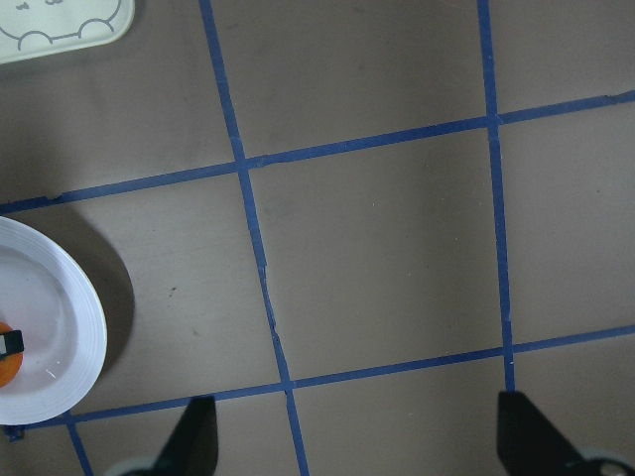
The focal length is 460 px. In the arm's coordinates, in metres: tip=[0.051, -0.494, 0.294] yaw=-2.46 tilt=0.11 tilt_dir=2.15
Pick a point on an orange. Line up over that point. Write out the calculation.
Orange: at (10, 364)
Spot straight below the gripper: (335, 236)
Offset right in the image ≈ -0.314 m
Offset up in the image ≈ -0.111 m
Image right, in the arm's axes = (cos(yaw), sin(yaw)) = (cos(-2.46), sin(-2.46)) = (-0.777, -0.630)
Image up, in the arm's axes = (-sin(yaw), cos(yaw)) = (0.630, -0.777)
Move = offset right × image right + offset up × image up = -0.314 × (-0.777, -0.630) + (-0.111) × (0.630, -0.777) = (0.174, 0.284) m
Goal = tip + move = (0.051, -0.494) + (0.174, 0.284) = (0.225, -0.210) m
Distance to move = √(0.174² + 0.284²) = 0.333 m
Lined up already (within 0.02 m)? 0.333 ≥ 0.02, so no
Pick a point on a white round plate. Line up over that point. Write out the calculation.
White round plate: at (50, 301)
Spot straight below the gripper: (335, 236)
Offset right in the image ≈ -0.289 m
Offset up in the image ≈ -0.061 m
Image right, in the arm's axes = (cos(yaw), sin(yaw)) = (cos(-2.46), sin(-2.46)) = (-0.777, -0.630)
Image up, in the arm's axes = (-sin(yaw), cos(yaw)) = (0.630, -0.777)
Move = offset right × image right + offset up × image up = -0.289 × (-0.777, -0.630) + (-0.061) × (0.630, -0.777) = (0.186, 0.229) m
Goal = tip + move = (0.051, -0.494) + (0.186, 0.229) = (0.237, -0.265) m
Distance to move = √(0.186² + 0.229²) = 0.295 m
Lined up already (within 0.02 m)? 0.295 ≥ 0.02, so no
